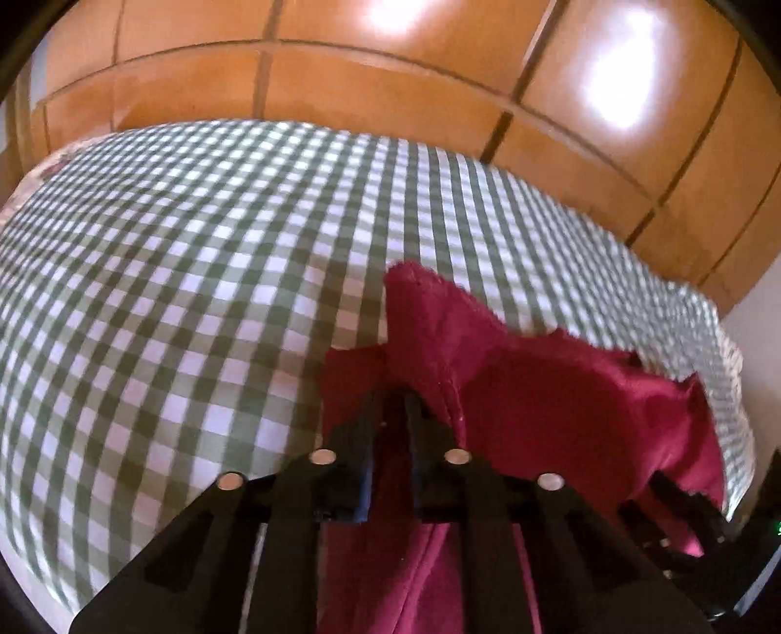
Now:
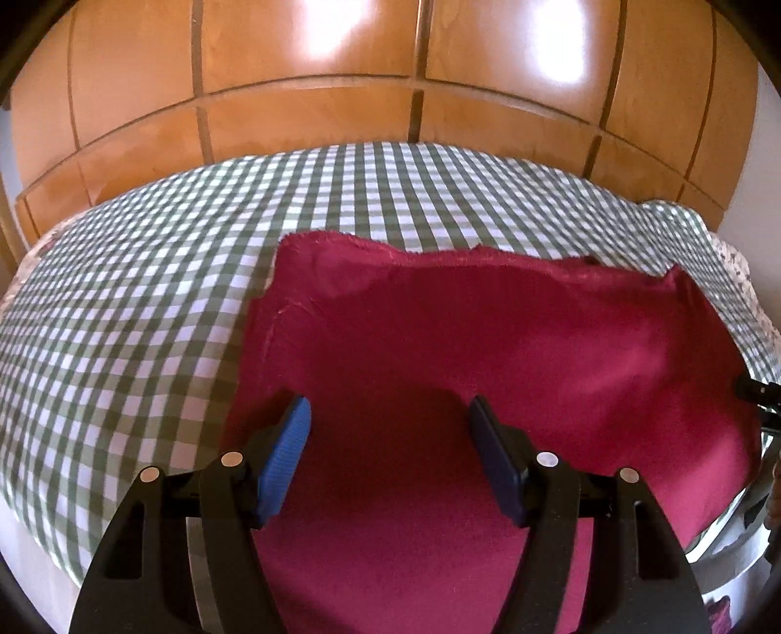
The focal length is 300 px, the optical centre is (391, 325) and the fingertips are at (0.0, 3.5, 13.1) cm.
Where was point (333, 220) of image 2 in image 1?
[411, 245]
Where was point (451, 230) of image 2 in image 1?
[528, 295]
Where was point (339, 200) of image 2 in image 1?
[416, 219]
